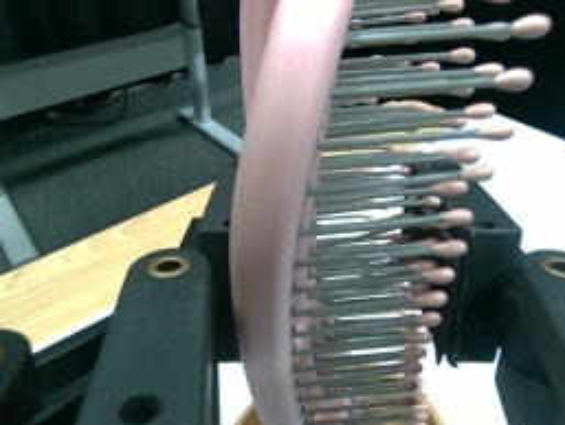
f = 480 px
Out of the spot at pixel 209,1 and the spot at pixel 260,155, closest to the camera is the spot at pixel 260,155.
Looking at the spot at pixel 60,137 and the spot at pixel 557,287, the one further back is the spot at pixel 60,137.
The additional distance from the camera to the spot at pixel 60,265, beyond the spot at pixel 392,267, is 27.5cm.
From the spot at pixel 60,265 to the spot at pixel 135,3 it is 159.4cm.
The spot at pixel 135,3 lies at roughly 170.6cm from the camera.
